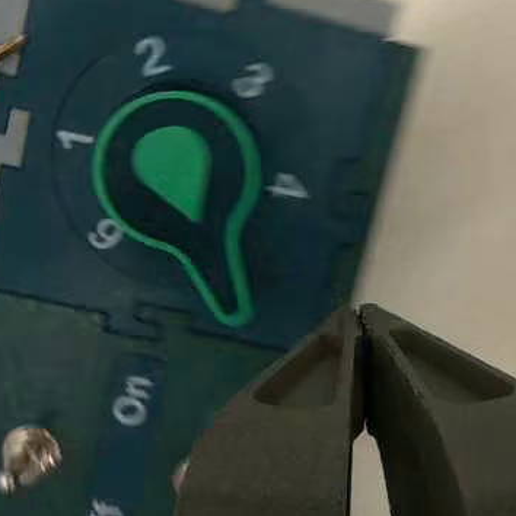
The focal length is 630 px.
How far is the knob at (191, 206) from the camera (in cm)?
16.5
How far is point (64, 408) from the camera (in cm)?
19.5
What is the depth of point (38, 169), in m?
0.180
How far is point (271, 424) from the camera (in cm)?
8.2
